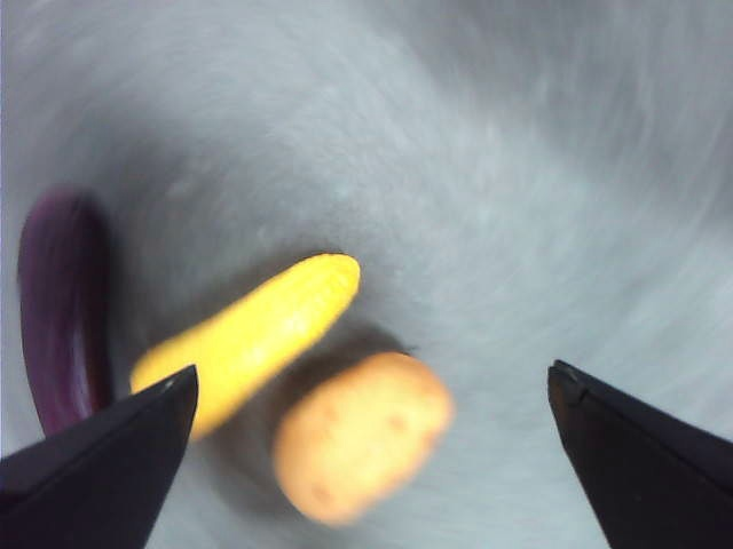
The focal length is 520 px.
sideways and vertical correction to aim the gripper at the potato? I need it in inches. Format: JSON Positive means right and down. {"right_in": -0.2, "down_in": 3.2}
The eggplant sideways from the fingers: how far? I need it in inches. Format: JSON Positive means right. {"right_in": -6.2}
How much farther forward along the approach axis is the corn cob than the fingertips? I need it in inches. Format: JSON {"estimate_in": 4.9}
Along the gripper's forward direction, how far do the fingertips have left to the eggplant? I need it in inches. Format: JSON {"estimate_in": 5.1}
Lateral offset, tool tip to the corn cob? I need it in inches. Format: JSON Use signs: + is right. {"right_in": -2.4}
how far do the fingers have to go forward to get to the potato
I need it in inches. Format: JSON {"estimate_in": 3.3}
